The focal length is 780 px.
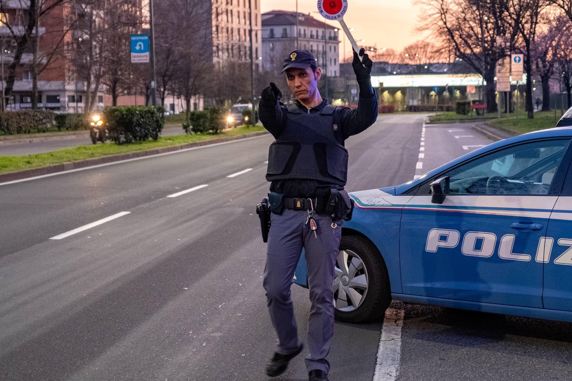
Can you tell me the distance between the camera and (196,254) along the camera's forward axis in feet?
26.7

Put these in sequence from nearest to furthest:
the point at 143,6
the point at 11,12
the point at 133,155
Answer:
the point at 133,155
the point at 143,6
the point at 11,12

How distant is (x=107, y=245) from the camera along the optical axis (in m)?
8.76

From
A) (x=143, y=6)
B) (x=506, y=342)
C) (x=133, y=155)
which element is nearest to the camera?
(x=506, y=342)

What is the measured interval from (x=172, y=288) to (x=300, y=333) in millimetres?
1797

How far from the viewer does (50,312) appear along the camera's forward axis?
592cm

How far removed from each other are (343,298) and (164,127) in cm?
4650

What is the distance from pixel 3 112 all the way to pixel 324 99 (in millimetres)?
35646

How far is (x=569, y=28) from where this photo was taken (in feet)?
156

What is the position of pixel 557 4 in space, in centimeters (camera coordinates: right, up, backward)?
(999, 684, -2830)

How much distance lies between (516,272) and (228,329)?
1.99m

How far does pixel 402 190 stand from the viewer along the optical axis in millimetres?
5397

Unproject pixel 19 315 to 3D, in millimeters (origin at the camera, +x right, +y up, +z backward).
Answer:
(-1998, -935, -5862)

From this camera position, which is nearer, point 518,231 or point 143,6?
point 518,231

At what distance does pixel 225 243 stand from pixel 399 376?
15.1 feet

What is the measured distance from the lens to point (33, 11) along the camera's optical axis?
39.8 metres

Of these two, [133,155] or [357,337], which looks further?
[133,155]

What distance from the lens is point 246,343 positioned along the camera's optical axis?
200 inches

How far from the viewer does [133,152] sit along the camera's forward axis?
22.6 m

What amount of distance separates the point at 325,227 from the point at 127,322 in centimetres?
212

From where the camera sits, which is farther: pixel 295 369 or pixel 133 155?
pixel 133 155

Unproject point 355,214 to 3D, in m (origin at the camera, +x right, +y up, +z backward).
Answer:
(0.49, -0.17, -5.45)

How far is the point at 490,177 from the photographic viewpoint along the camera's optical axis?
5.18 metres
